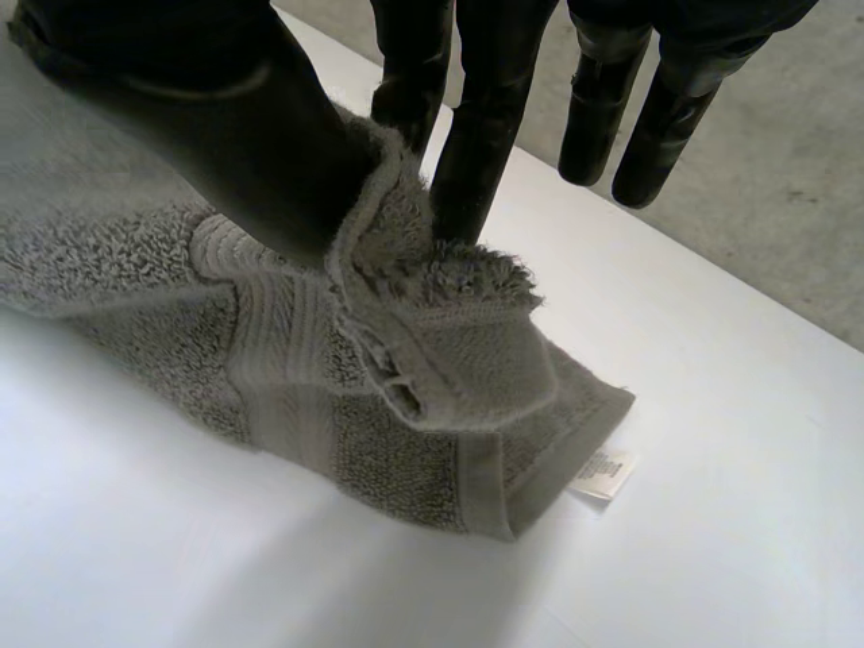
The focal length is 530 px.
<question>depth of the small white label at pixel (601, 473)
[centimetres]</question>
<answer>About 40.3 centimetres from the camera.</answer>
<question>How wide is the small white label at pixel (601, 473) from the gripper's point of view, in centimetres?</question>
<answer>Close to 3.1 centimetres.</answer>
